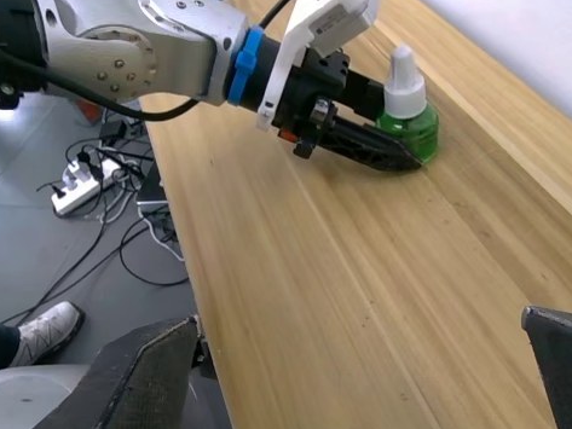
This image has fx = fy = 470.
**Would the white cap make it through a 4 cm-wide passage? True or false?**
true

